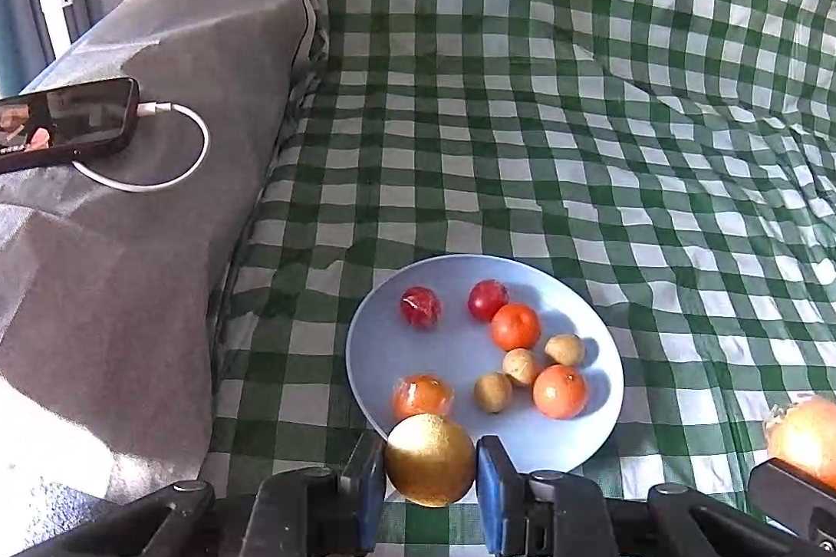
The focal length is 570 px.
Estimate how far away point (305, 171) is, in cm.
53.8
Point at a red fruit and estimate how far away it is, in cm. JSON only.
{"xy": [489, 294], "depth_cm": 42.7}
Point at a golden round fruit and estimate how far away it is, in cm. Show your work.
Pixel: (430, 454)
Opposite edges: (429, 414), (429, 506)
Size in the image = 506 - 414 = 92 px
Physical size ≈ 2.3 cm
Distance = focal length × physical size / size in the image = 570 × 2.3 / 92 = 14.2 cm
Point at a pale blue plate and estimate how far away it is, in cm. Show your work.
Pixel: (387, 350)
Opposite edges: (351, 322), (622, 393)
Size in the image = √((622 - 351)² + (393 - 322)²) = 280 px
Physical size ≈ 19.7 cm
Distance = focal length × physical size / size in the image = 570 × 19.7 / 280 = 40.1 cm
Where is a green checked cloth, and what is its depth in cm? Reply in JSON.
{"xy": [630, 52], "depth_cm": 68.9}
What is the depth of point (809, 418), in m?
0.15
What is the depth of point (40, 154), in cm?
27.0
